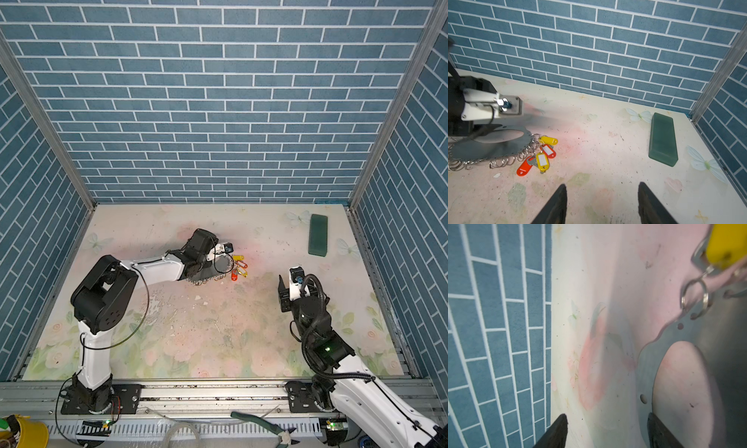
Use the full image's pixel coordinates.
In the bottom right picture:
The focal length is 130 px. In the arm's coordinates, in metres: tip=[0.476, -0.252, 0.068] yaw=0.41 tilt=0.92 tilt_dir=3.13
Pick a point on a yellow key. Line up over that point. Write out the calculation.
Yellow key: at (730, 243)
Going straight down, the gripper lands at: (643, 395)
Error right in the picture ~ 0.053 m
Error up in the picture ~ 0.107 m
Picture right, in the arm's axes = (cos(yaw), sin(yaw)) = (cos(0.41), sin(0.41)) = (0.917, 0.399)
Picture up, in the arm's axes = (-sin(yaw), cos(yaw)) = (-0.399, 0.917)
Move = error right * picture right + error up * picture up = 0.053 * (0.917, 0.399) + 0.107 * (-0.399, 0.917) = (0.006, 0.119) m
Target = tip + move = (0.476, -0.252) + (0.006, 0.119) = (0.482, -0.133) m
Length of the move = sqrt(0.006**2 + 0.119**2) = 0.119 m
Already lined up (within 0.02 m)? 0.119 >= 0.02, so no
